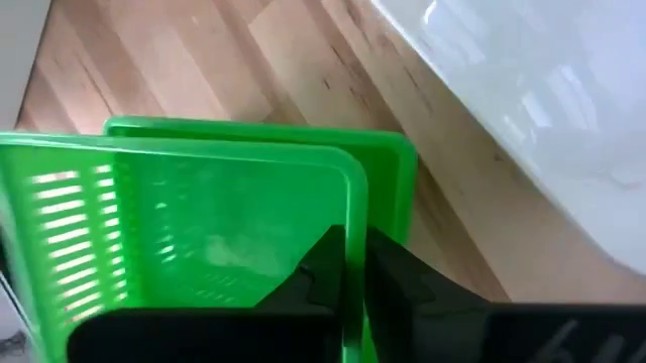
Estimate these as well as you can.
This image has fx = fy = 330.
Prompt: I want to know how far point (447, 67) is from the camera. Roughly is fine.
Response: Roughly 160 millimeters from the viewpoint.

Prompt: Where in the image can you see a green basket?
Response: (202, 222)

